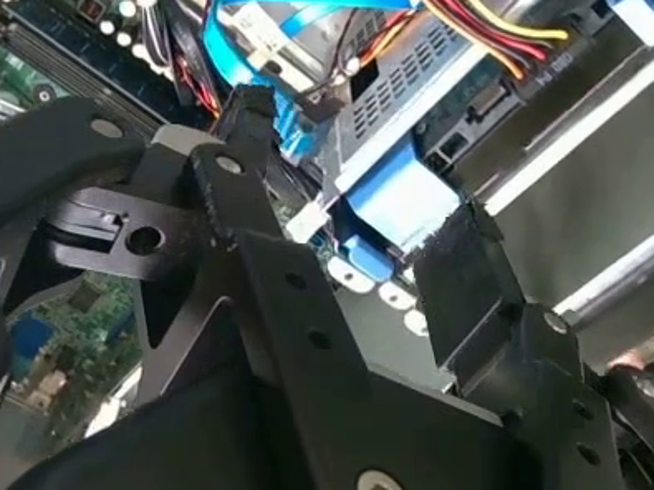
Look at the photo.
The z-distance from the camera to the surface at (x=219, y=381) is 75 mm.
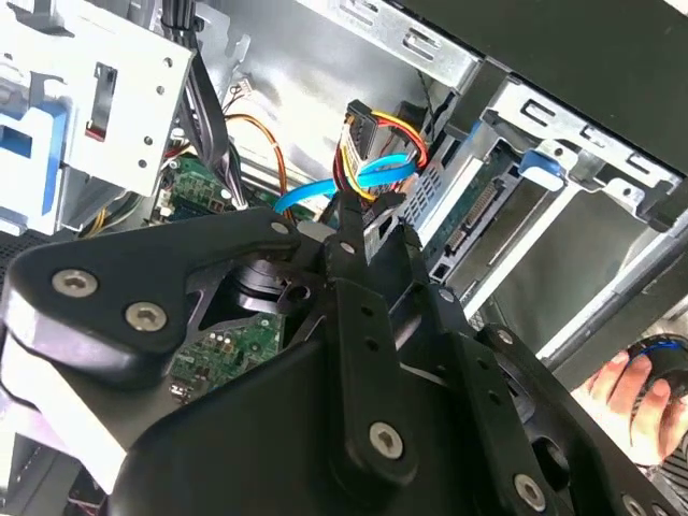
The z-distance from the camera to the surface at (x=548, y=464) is 94 mm.
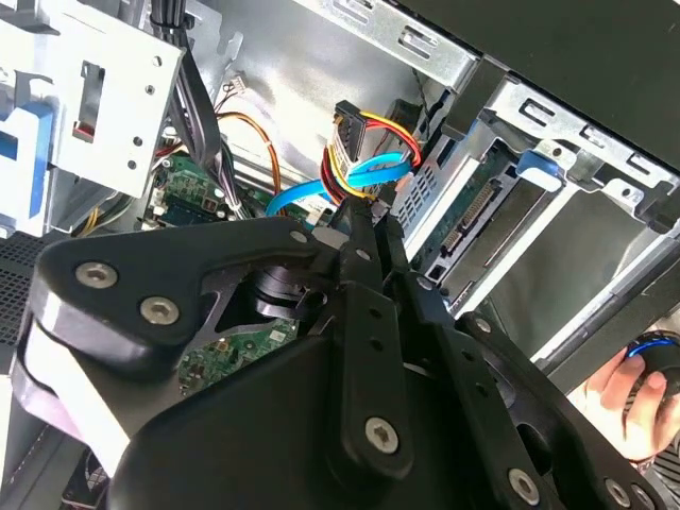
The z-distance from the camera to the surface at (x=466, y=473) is 70 mm.
